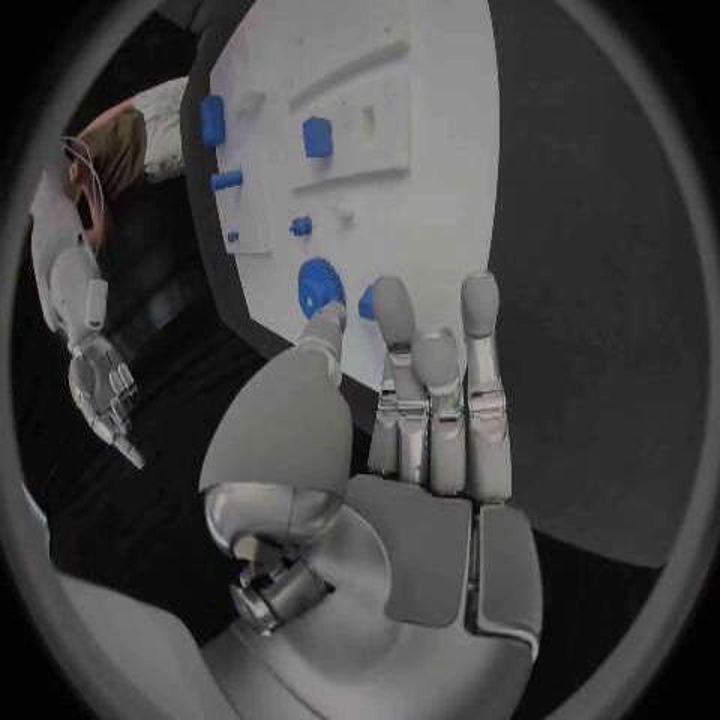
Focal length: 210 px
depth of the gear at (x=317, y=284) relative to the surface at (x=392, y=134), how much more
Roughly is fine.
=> 8 centimetres
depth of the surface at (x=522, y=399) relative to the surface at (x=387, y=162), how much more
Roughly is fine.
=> 3 centimetres
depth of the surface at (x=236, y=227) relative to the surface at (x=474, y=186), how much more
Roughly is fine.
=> 14 centimetres
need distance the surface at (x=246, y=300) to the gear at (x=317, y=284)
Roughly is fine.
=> 25 centimetres
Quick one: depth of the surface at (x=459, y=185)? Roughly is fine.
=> 10 centimetres
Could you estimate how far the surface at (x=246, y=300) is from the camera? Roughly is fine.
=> 35 centimetres
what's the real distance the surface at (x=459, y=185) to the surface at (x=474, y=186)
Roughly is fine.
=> 1 centimetre
